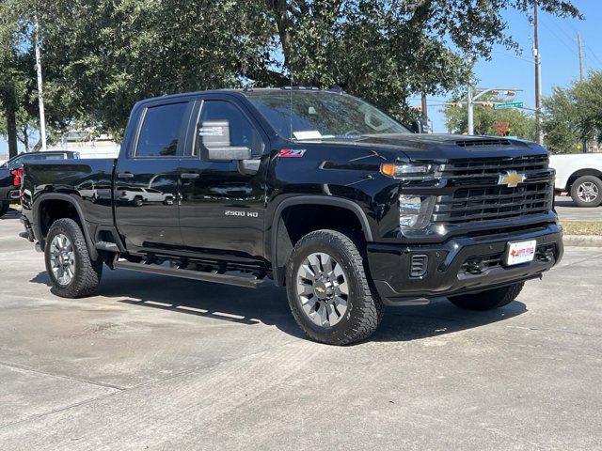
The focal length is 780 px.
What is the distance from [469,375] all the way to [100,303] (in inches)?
173

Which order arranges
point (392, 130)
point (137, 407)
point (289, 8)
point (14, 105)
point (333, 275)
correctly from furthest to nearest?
point (14, 105)
point (289, 8)
point (392, 130)
point (333, 275)
point (137, 407)

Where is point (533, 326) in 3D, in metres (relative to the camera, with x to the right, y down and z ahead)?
(1.88, 0.82, 6.31)

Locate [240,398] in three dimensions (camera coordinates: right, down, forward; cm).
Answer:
(-36, 103, 465)

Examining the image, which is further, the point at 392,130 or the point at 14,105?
the point at 14,105

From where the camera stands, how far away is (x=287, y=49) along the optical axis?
15.2 metres

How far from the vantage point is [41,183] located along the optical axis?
8.52m

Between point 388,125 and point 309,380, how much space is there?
119 inches

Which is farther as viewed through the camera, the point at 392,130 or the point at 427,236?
the point at 392,130

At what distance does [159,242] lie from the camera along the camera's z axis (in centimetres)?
725

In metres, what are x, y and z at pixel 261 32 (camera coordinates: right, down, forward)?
(-0.73, -3.62, 14.61)

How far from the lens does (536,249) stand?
598cm

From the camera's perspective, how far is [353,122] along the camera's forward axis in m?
6.85

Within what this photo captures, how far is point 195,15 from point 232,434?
12.1m

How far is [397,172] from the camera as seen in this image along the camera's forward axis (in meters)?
5.30

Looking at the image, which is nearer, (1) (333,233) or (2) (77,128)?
(1) (333,233)

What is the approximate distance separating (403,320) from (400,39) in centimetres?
1020

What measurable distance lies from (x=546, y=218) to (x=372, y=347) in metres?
1.72

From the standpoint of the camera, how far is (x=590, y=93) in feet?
147

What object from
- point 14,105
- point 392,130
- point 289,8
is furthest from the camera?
point 14,105

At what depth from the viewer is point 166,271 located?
713 centimetres

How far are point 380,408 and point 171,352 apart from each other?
200 cm

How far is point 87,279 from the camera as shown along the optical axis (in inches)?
320
